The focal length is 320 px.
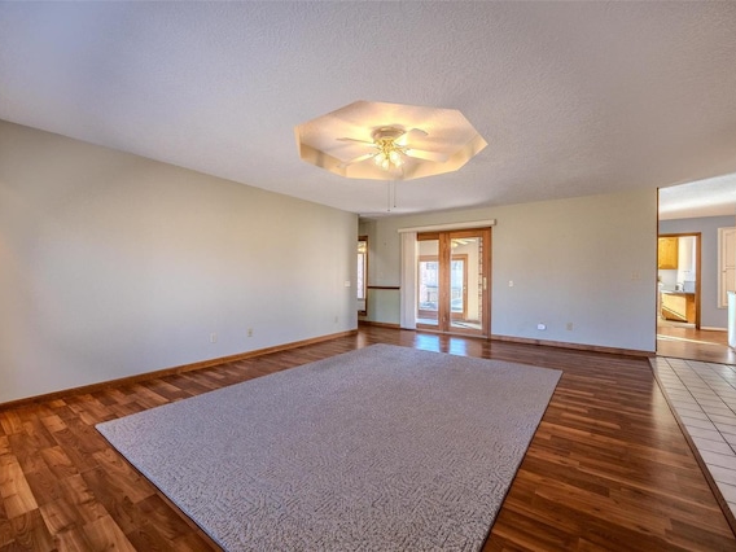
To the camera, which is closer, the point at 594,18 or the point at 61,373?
the point at 594,18

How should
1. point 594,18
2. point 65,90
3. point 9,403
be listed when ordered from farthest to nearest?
point 9,403 → point 65,90 → point 594,18

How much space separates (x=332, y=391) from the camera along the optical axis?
10.2 ft

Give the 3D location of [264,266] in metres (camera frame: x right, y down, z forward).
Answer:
(-1.54, -0.15, 4.87)

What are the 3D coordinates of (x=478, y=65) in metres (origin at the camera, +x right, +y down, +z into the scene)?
(0.68, -1.28, 1.89)

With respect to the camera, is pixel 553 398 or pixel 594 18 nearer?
pixel 594 18

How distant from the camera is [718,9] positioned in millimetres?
1425

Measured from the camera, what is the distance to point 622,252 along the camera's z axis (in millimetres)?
4641

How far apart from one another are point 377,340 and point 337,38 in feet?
15.7

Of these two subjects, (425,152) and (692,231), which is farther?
(692,231)

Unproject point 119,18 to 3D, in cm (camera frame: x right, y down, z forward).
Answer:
(-124, -129, 165)

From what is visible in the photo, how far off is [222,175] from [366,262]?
4134mm

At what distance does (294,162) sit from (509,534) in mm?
3615

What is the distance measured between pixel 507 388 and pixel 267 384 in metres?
2.48

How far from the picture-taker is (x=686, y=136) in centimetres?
270

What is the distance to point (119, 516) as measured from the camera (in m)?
1.56

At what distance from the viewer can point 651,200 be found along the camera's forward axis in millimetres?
4407

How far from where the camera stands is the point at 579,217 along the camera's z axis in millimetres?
4979

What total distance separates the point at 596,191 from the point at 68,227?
650 centimetres

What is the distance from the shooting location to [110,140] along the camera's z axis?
3159 millimetres

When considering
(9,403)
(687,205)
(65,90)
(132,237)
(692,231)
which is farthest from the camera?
(692,231)

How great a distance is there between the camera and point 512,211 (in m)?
5.61

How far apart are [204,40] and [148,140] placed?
5.89 feet
